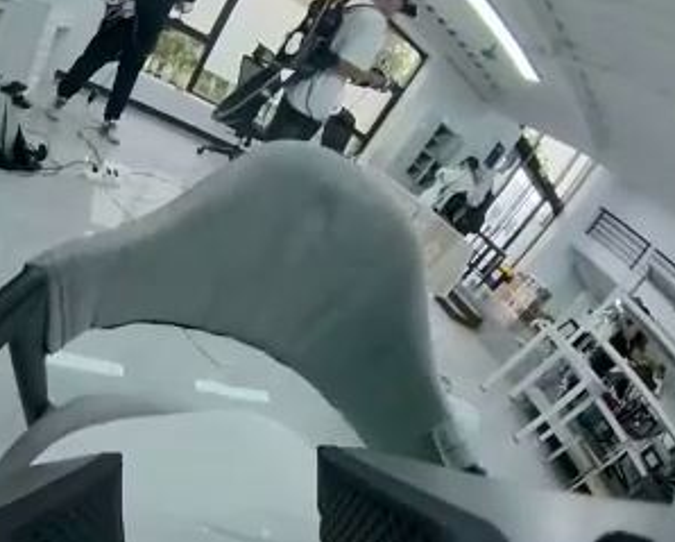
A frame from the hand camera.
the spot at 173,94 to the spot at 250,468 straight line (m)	3.73
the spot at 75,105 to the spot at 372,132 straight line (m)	3.60
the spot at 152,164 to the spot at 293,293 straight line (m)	2.09
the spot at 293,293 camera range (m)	0.42
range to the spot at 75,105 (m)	2.03
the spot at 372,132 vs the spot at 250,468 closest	spot at 250,468
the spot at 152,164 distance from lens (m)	1.99
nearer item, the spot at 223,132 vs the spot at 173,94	spot at 173,94
